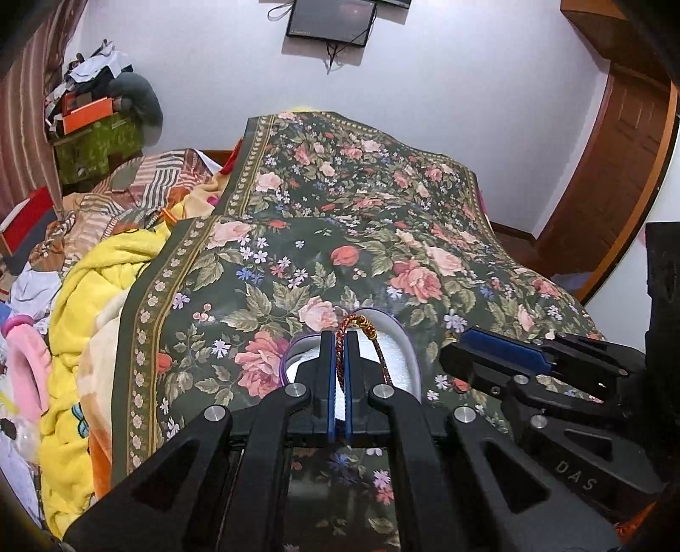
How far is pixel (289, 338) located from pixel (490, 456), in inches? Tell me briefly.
~6.8 inches
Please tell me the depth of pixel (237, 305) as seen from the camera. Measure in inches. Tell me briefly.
That's 8.1 inches.
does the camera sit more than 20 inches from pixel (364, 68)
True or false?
true
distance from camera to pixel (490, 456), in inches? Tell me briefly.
2.0 inches from the camera.
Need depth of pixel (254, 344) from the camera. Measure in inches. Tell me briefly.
The camera is 7.3 inches from pixel (254, 344).
